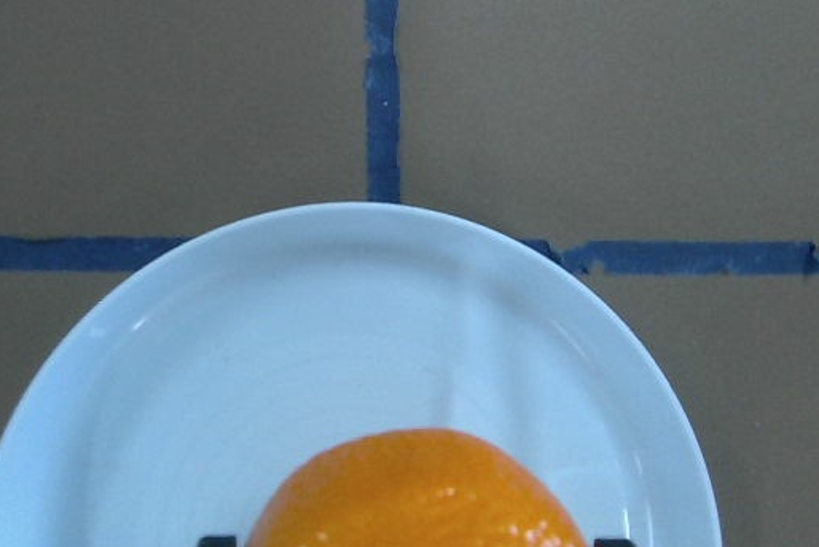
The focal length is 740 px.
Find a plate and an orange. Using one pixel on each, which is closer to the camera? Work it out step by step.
Plate: at (238, 345), depth ≈ 20.3 cm
Orange: at (419, 496), depth ≈ 15.1 cm
Compare the depths: 15.1 < 20.3
Answer: orange
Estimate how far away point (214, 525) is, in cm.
20.0
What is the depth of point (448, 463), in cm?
16.2
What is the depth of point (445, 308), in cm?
20.4
